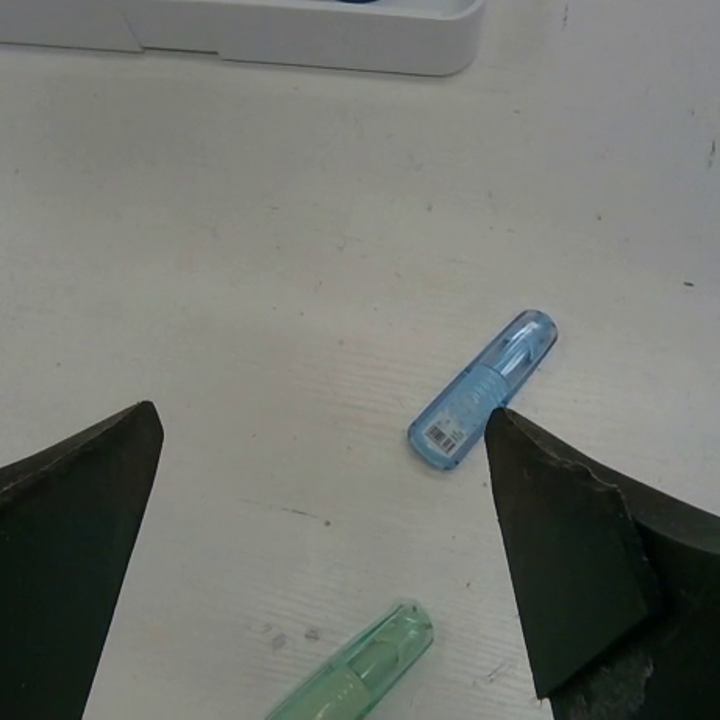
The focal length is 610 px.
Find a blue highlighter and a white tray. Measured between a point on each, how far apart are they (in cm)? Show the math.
Blue highlighter: pixel (449, 427), depth ≈ 26.6 cm
White tray: pixel (420, 32), depth ≈ 28.6 cm
Difference in the image plane ≈ 18.3 cm
Depth difference = 28.6 - 26.6 = 2.0 cm
Straight-line distance = √(difference in the image plane² + depth difference²) = √(18.3² + 2.0²) = 18.4 cm
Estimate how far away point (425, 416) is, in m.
0.269
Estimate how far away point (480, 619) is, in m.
0.262
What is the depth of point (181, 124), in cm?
32.2
